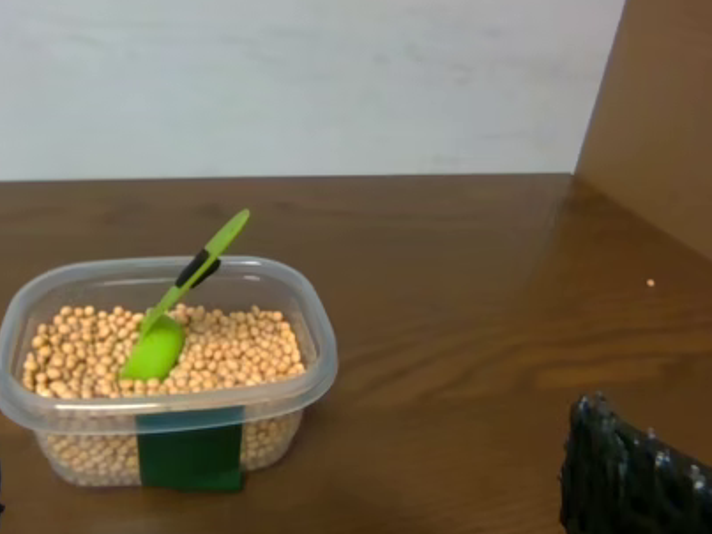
distance from camera to the spot at <276, 191>? Tell me briefly. -> Depth: 58.9 cm.
Would the spot at <462, 322> be farther from the viewpoint than the spot at <407, 228>? (yes/no) -> No.
In this picture, how far from the camera is the spot at <29, 432>? Tell me briefly. -> It's roughly 28.7 cm from the lens.
I'd like to know how much farther the spot at <317, 18> is than the spot at <621, 409> from where the camera is. Tell me briefly. -> By about 18.3 cm.
Report the depth value at the spot at <98, 396>. Tell me briefly. -> 22.9 cm from the camera.
dist the spot at <276, 191> to the spot at <407, 228>? Tell me briefly. -> The distance is about 14.2 cm.
